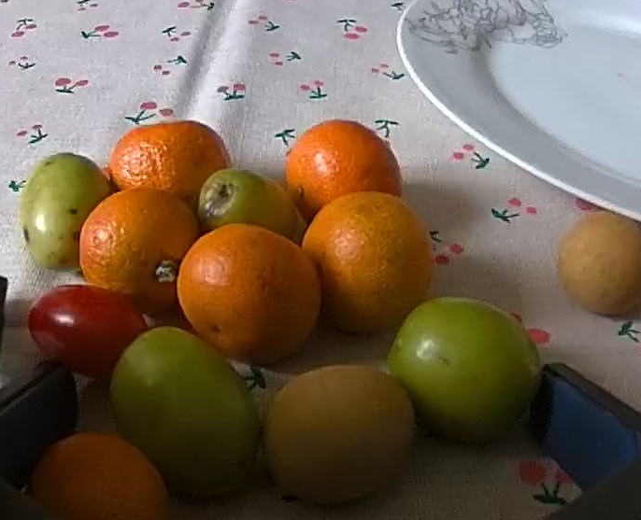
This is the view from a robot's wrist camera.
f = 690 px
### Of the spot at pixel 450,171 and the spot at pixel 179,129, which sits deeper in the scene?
the spot at pixel 450,171

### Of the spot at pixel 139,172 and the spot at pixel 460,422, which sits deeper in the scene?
the spot at pixel 139,172

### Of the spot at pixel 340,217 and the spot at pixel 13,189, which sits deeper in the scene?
the spot at pixel 13,189

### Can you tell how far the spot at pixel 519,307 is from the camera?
7.1 inches

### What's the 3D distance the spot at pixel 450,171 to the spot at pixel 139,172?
3.9 inches

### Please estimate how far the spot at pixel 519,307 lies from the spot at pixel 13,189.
6.2 inches

